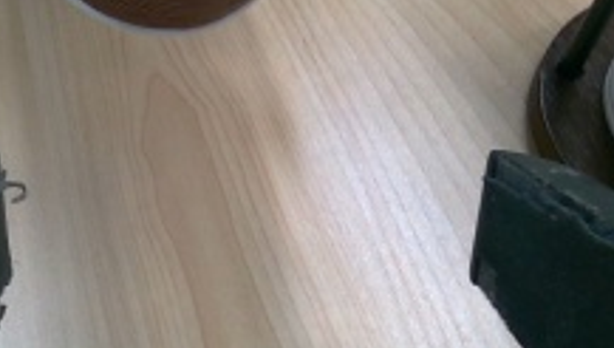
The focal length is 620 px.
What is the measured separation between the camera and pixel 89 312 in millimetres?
187

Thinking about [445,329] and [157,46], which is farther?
[157,46]

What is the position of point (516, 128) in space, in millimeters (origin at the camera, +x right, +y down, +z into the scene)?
(69, -15, 223)

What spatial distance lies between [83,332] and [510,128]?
156 mm

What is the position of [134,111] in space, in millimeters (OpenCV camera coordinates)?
(-64, -23, 222)

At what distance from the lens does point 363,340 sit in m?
0.187

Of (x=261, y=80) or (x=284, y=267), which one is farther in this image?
(x=261, y=80)

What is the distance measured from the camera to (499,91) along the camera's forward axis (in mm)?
229

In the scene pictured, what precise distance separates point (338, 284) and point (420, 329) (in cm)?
2.6

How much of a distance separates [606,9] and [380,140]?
0.244 feet

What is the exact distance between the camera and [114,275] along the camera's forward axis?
0.632 ft

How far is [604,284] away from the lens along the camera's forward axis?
7.8cm

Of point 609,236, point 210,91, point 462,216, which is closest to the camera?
point 609,236

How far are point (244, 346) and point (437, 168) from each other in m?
0.086

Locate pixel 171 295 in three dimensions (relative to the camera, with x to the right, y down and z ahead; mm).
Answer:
(-43, 38, 191)

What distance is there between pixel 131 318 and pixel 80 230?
0.036m

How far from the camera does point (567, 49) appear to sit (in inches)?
8.39

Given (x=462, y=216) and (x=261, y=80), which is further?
(x=261, y=80)

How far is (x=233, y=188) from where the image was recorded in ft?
0.685

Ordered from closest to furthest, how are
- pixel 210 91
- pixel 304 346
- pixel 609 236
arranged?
1. pixel 609 236
2. pixel 304 346
3. pixel 210 91

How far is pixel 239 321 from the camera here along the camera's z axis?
7.39 inches

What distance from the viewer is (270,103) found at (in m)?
0.225

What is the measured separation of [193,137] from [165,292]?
0.189 ft
